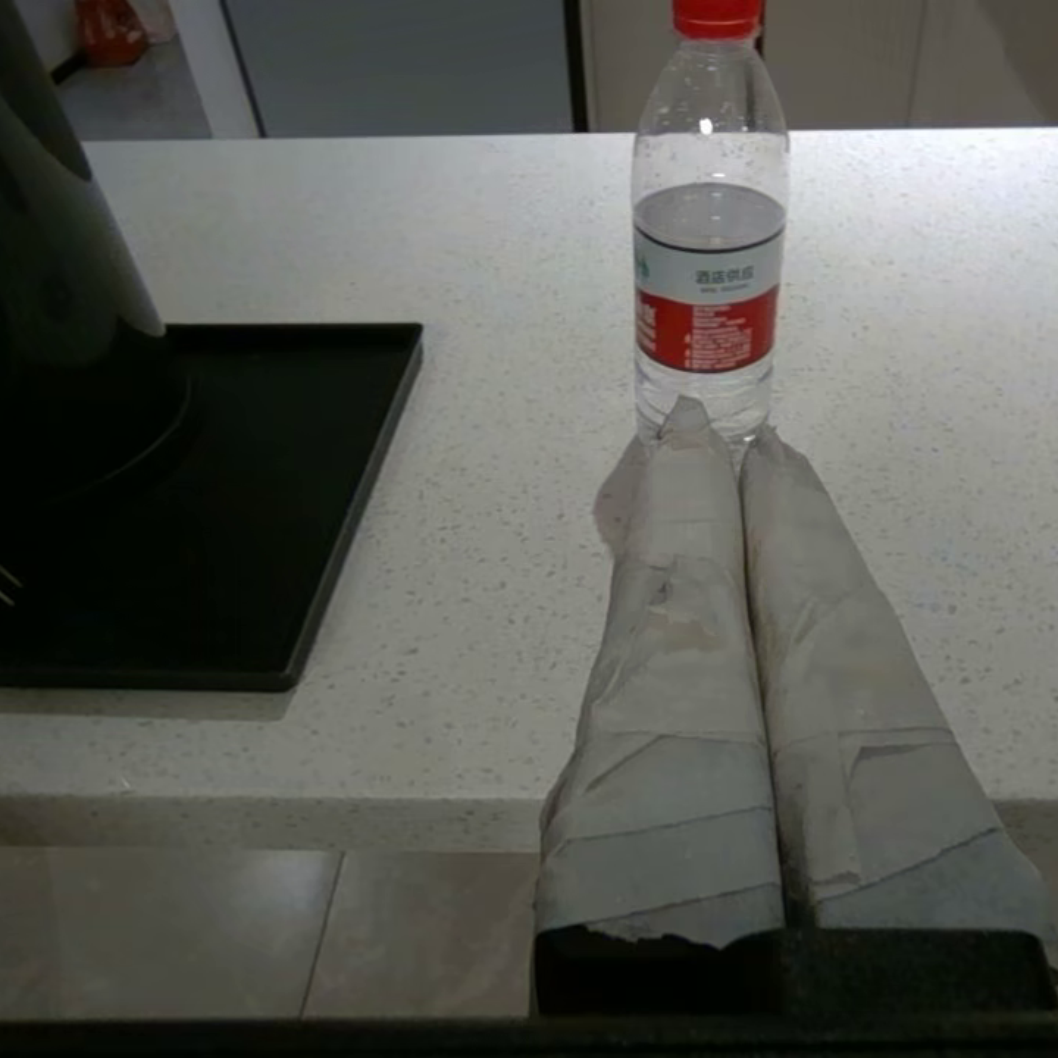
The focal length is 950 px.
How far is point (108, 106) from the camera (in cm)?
280.4
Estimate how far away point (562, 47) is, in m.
1.674
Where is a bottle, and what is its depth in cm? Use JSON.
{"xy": [711, 130], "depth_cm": 34.3}
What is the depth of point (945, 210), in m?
0.628
